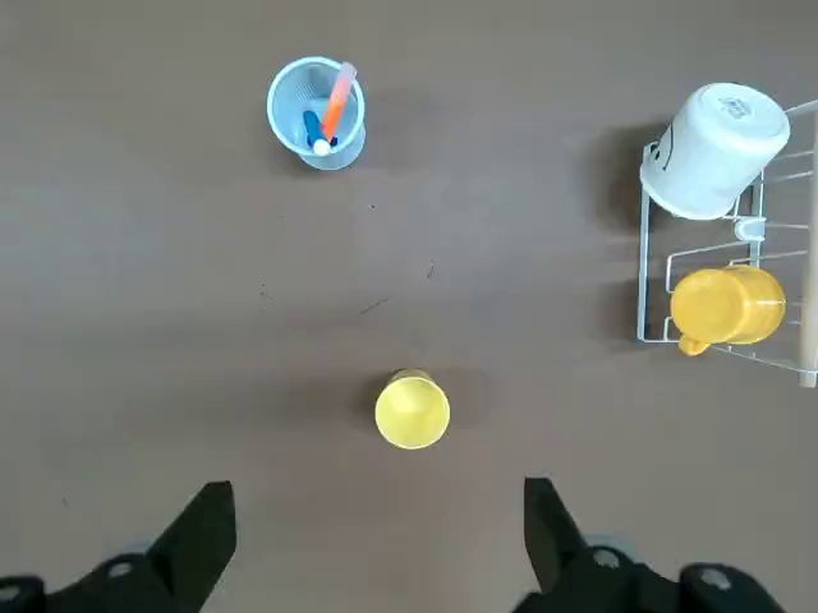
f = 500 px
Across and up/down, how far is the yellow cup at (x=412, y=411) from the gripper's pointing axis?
0.9 cm to the right, then 10.0 cm down
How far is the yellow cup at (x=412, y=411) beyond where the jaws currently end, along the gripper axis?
36.8 cm
